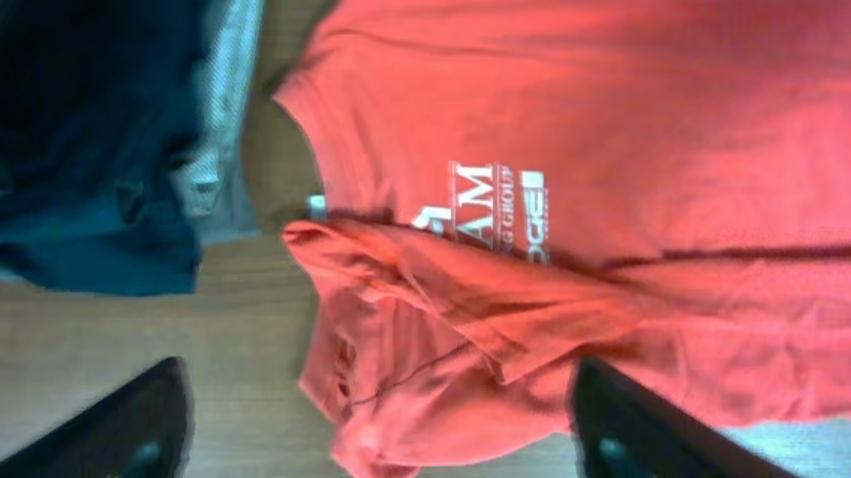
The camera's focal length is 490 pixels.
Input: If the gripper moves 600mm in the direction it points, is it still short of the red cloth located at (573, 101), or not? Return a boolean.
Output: false
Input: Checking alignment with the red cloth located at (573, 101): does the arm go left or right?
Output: right
